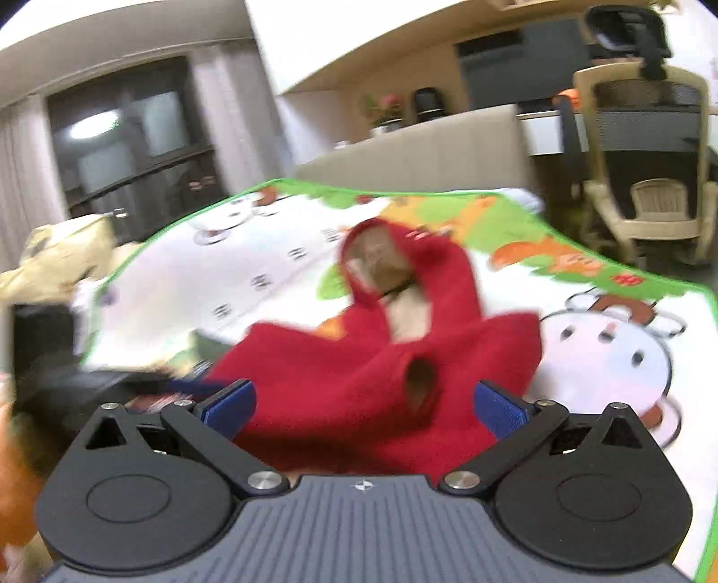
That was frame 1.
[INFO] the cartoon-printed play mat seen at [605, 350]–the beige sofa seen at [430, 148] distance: 132.4 centimeters
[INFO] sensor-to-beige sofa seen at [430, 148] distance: 136.7 centimeters
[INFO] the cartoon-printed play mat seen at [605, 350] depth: 27.2 centimeters
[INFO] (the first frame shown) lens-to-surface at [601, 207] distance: 75.3 centimeters
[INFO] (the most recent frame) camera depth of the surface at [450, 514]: 4.6 centimeters
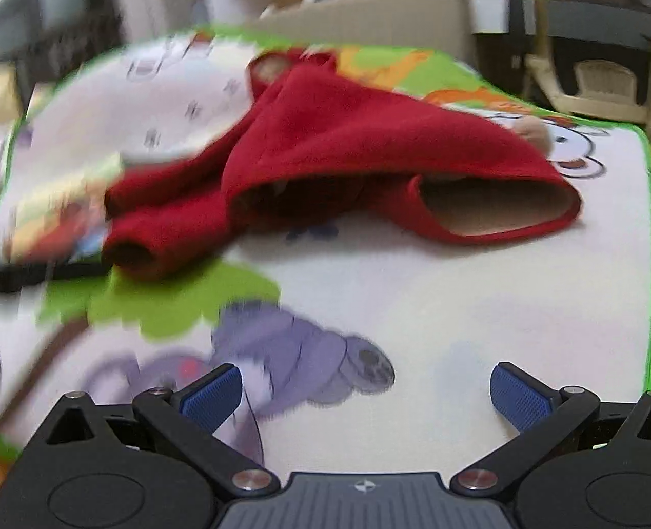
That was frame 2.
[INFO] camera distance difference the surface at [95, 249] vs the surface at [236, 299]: 12.2 centimeters
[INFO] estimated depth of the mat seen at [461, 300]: 19.1 centimeters
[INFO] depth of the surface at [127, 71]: 65.8 centimeters
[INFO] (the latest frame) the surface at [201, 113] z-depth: 69.5 centimeters
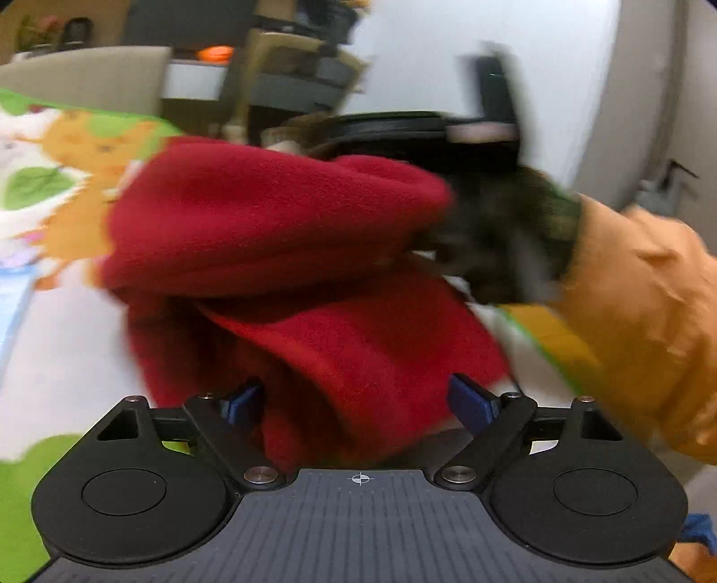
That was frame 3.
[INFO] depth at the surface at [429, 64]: 103.9 centimeters
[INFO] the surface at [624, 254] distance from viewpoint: 18.8 centimeters
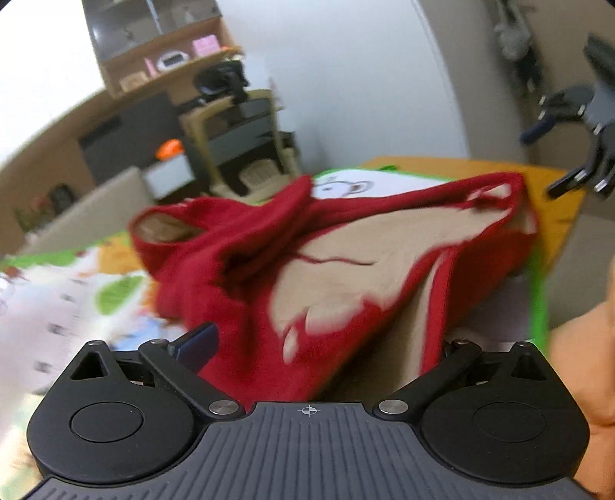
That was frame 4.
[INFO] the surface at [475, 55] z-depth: 70.8 centimeters
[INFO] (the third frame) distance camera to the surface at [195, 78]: 106.0 centimeters
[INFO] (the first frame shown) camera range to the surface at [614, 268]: 46.1 centimeters
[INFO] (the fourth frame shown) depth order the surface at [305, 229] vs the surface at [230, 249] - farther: the surface at [305, 229]
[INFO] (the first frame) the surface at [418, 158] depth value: 143.3 centimeters
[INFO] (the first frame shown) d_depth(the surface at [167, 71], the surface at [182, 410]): 188.2 centimeters
